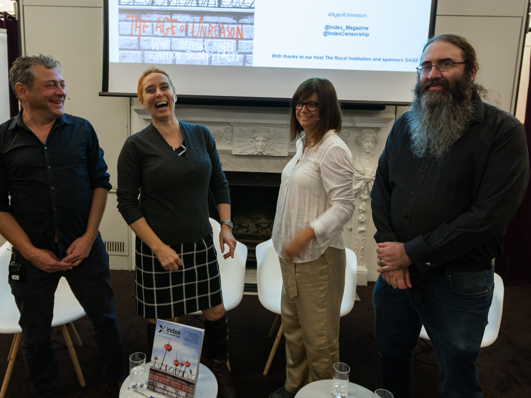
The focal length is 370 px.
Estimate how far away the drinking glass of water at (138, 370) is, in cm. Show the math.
Edges: (138, 352), (137, 388)
True size ≈ 12.8 cm
Size in pixels = sqrt((138 - 137)^2 + (388 - 352)^2) = 36 px
Distance from the camera = focal length * true size / size in pixels = 370 * 12.8 / 36 = 131.6 cm
